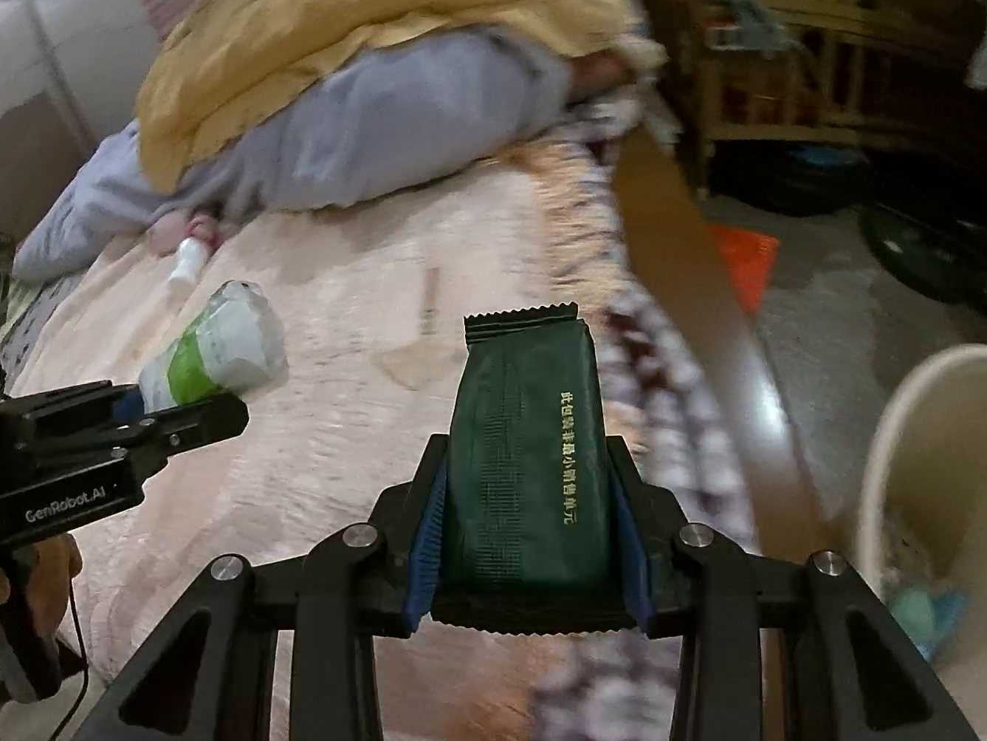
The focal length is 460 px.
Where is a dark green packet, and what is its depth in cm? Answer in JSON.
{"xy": [528, 511], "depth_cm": 9.3}
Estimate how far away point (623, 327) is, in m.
0.250
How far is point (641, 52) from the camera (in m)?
0.387
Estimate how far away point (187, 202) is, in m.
0.497
